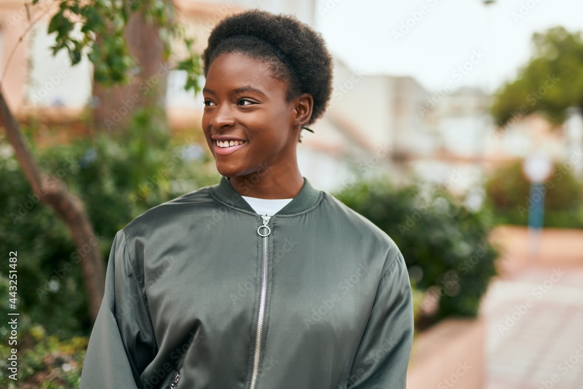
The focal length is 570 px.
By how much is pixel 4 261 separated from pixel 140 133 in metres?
1.52

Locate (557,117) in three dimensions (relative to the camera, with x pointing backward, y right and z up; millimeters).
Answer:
(-16031, 7503, 2174)

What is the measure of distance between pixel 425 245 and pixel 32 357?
3.51 m

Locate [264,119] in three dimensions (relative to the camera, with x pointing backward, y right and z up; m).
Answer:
(-1.63, -0.08, 0.21)

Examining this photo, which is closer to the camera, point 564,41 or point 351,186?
point 351,186

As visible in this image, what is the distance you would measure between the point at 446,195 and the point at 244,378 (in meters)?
4.17

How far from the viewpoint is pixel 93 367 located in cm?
164

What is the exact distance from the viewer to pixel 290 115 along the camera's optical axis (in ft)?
5.70

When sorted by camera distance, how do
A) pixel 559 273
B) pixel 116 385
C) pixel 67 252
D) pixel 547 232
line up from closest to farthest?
pixel 116 385
pixel 67 252
pixel 559 273
pixel 547 232

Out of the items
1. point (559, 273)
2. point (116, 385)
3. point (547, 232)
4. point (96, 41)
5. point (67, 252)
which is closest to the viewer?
point (116, 385)

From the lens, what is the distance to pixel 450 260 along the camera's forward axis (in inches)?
202

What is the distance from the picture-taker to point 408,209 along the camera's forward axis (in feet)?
17.0

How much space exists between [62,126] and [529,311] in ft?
22.6

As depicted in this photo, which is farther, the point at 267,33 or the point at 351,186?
the point at 351,186

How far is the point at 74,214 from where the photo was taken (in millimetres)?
3041

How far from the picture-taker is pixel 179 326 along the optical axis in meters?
1.58

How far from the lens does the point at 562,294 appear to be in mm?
10062

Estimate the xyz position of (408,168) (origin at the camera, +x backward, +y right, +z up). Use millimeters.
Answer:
(-5672, 1168, 262)

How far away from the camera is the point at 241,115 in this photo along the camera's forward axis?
1.62 m

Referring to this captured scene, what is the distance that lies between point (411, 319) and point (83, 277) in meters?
2.78

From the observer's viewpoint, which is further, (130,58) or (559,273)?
(559,273)

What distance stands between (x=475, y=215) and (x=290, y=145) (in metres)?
4.00

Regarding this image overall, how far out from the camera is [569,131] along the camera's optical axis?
92.3 ft
